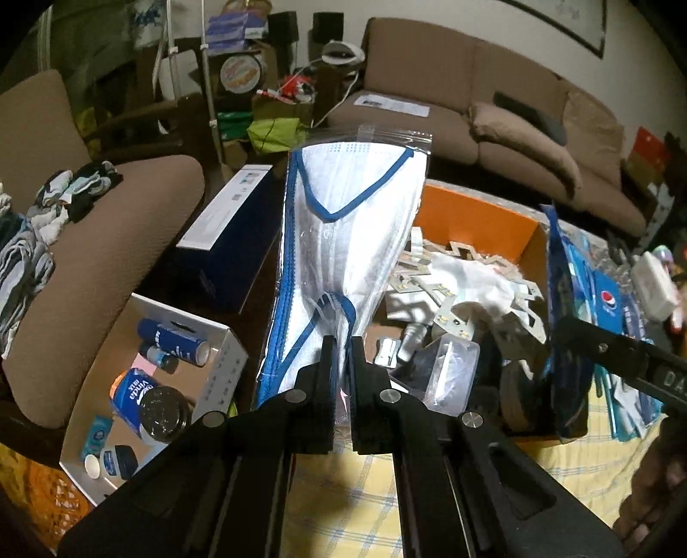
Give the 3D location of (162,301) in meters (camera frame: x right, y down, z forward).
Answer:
(-0.432, 0.060, 0.537)

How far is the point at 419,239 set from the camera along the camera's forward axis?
32.7 centimetres

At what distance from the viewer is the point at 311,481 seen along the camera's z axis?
183 mm

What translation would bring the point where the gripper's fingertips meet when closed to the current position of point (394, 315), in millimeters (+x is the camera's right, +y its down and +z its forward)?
(55, 5, 137)

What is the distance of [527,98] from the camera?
0.98 metres

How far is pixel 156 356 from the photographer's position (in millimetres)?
399

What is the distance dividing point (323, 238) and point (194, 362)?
1.360 ft

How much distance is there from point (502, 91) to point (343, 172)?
1.59 m

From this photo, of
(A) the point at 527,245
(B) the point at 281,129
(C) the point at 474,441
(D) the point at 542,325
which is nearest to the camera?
(C) the point at 474,441

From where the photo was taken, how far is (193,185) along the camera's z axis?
1.833 feet

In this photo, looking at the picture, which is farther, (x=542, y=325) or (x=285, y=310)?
(x=542, y=325)

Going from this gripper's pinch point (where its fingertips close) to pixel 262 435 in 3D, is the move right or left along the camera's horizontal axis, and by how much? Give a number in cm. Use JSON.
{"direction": "left", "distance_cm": 2.1}

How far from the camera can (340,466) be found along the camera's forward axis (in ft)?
0.64

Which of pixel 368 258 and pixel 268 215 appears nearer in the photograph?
pixel 368 258

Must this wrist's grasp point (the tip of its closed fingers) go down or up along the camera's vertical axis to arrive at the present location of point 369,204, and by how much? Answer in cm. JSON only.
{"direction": "up", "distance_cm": 7.3}

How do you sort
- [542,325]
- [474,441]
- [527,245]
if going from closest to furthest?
[474,441], [542,325], [527,245]

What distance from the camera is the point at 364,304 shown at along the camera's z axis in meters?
0.12

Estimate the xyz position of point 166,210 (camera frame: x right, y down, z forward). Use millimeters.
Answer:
(-386, -145, 483)

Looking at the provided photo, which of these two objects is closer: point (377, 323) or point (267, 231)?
point (377, 323)

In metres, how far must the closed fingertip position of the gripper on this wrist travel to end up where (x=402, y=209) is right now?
0.08

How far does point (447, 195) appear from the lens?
32.9 cm

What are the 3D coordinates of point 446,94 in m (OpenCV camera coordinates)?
(0.575, -0.998, 1.118)

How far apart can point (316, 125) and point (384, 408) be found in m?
1.13

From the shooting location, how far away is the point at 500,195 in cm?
93.5

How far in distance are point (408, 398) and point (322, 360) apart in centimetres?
3.7

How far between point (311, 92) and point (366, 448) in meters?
1.32

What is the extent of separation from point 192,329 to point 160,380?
0.14 m
